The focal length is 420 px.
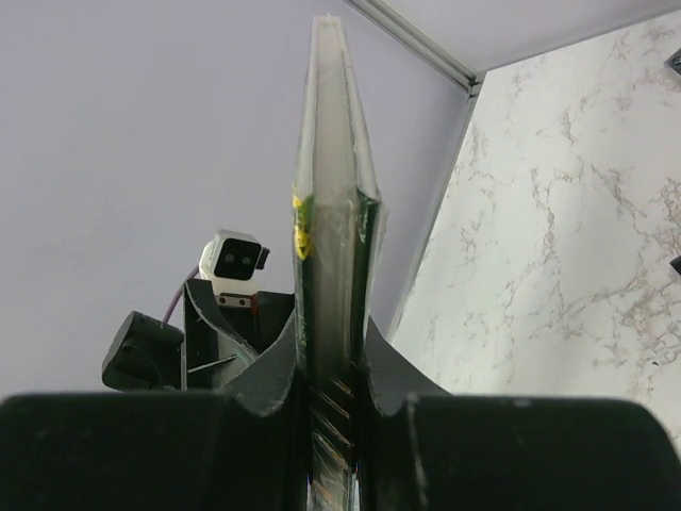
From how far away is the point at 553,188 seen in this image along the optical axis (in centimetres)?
64.3

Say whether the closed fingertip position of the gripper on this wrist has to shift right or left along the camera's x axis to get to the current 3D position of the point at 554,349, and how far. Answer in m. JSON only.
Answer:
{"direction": "right", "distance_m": 0.297}

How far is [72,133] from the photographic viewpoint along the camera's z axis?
2.002ft

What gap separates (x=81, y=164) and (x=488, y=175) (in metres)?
0.682

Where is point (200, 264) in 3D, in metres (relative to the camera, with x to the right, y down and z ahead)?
(-0.132, 0.008, 0.396)

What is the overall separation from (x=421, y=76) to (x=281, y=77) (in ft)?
1.056

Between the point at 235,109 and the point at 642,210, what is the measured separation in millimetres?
627

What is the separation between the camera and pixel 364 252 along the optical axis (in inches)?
2.97

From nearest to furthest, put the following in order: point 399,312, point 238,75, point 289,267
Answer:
1. point 238,75
2. point 289,267
3. point 399,312

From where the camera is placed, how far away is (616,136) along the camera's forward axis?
1.916ft

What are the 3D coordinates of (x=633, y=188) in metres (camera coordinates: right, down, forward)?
(0.389, -0.089, 0.542)

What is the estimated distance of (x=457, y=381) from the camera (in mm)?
681

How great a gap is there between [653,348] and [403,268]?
1.691 ft

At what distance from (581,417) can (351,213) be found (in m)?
0.047

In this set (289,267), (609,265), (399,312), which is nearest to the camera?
(609,265)

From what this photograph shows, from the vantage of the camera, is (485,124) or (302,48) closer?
(302,48)

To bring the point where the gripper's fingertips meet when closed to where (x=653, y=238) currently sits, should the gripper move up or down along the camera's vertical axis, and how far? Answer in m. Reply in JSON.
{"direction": "up", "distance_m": 0.042}

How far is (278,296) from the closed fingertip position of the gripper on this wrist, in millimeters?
264

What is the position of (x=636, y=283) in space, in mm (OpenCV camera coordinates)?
(365, 33, 503)

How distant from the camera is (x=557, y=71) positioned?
712mm

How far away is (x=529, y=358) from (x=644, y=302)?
0.163 meters

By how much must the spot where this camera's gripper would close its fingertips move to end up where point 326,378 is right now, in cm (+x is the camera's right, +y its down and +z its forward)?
(-0.1, 0.5, -6.1)

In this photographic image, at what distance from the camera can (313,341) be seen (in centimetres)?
8.4

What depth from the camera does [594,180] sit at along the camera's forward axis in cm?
59.1

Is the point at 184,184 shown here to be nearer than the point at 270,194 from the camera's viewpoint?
Yes

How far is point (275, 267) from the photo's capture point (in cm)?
78.7

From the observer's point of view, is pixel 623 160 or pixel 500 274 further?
pixel 500 274
